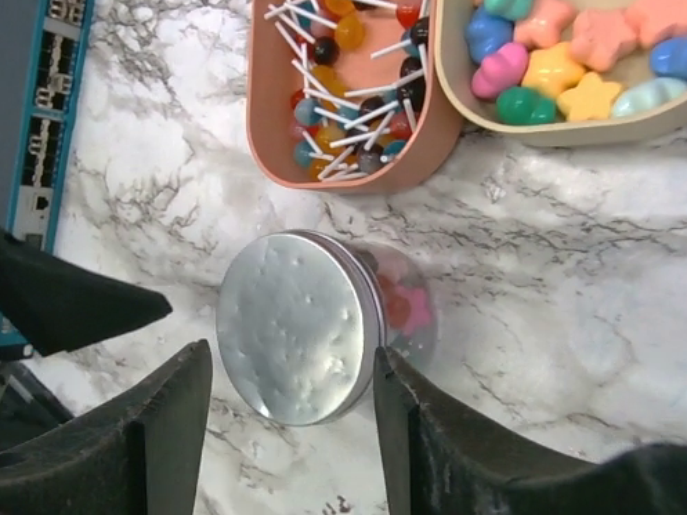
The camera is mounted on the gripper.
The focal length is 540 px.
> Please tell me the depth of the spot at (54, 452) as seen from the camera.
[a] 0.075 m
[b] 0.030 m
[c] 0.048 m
a
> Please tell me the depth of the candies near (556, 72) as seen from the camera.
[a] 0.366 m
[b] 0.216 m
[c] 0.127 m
b
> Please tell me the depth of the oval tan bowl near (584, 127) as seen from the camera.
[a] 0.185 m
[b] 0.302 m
a
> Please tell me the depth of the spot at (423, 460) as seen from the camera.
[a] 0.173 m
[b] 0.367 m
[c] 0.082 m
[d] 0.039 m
c
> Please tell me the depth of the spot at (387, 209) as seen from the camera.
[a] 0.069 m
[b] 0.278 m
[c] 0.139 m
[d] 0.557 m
b
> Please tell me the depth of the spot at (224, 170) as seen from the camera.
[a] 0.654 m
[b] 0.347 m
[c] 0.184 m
b
